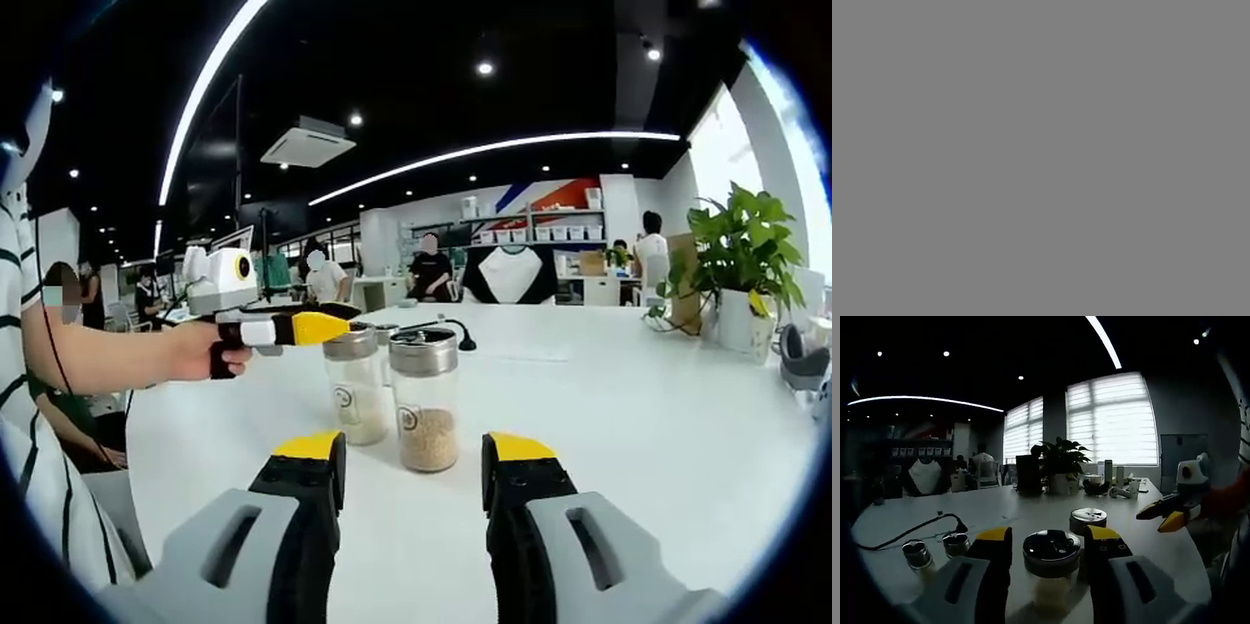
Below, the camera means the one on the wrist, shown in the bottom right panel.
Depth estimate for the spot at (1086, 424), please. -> 2464 mm
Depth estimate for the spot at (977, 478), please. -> 2295 mm
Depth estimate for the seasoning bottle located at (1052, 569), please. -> 85 mm
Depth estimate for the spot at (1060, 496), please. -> 770 mm
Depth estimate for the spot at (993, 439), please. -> 4646 mm
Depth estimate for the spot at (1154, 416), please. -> 1609 mm
